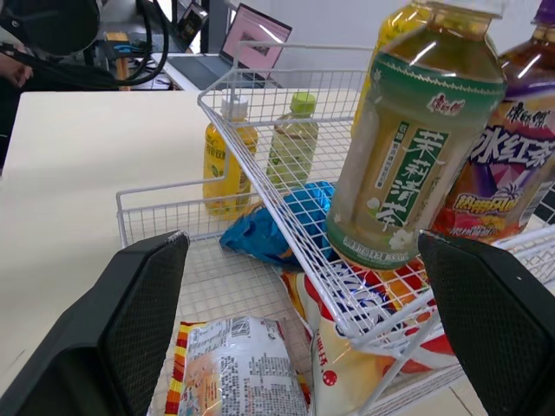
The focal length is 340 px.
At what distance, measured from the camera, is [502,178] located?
0.606 ft

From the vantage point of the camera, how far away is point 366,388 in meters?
0.24

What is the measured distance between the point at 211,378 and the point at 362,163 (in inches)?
7.25

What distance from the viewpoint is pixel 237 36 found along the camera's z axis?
1.22 metres

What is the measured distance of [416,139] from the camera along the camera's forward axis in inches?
5.66

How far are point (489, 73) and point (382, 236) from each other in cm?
8.4

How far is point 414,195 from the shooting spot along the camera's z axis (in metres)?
0.16

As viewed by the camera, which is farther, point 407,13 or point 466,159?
point 407,13

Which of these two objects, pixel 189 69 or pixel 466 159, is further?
pixel 189 69

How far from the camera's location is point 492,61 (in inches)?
5.36

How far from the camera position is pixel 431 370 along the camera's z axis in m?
0.25

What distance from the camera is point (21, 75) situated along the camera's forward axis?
40.15 inches

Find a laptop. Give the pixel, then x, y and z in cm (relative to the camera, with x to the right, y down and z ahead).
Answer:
(260, 34), at (-6.4, -58.8, 113.8)

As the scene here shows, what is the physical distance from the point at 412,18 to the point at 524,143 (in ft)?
0.46

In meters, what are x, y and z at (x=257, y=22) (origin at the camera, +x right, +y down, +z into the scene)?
(-0.073, -0.633, 1.150)

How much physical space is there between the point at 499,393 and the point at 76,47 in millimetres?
301

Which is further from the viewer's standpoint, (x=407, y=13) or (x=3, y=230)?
(x=3, y=230)

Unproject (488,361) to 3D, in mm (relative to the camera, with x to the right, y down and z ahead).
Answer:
(43, 32, 70)
